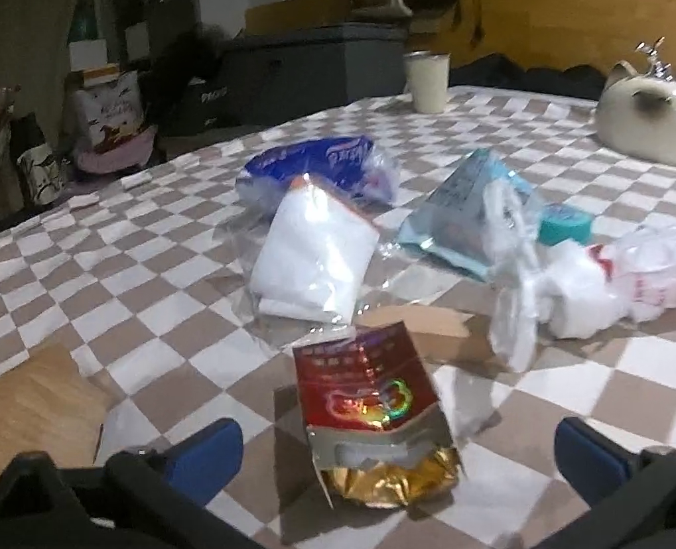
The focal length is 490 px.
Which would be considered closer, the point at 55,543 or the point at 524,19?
the point at 55,543

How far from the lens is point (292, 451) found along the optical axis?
19.5 centimetres

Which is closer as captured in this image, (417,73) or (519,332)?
(519,332)

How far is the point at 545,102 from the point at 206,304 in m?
0.661

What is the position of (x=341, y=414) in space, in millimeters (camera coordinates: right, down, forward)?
(1, 51, 176)

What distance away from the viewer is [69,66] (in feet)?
6.951

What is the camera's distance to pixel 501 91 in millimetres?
887

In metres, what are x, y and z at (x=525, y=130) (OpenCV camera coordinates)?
(0.251, -0.201, 0.625)

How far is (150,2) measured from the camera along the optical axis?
191.6 centimetres

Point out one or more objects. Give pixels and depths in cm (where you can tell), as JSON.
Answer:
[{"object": "blue wrapper", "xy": [326, 165]}, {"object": "paper bag", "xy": [27, 411], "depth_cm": 15.5}, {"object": "cat-shaped ceramic pot", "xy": [653, 124], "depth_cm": 47.7}, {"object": "teal packet", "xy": [464, 212], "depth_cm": 31.8}, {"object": "white cup", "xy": [427, 81], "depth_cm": 75.6}]

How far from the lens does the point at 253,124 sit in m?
1.925

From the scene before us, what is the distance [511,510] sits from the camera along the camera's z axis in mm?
154

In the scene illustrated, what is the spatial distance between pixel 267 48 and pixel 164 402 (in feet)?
5.811

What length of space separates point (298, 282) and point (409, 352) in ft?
0.330

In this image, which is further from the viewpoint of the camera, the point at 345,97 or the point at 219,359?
the point at 345,97

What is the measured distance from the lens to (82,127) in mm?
2036

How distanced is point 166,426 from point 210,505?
5.6 centimetres

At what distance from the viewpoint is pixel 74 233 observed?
0.473m
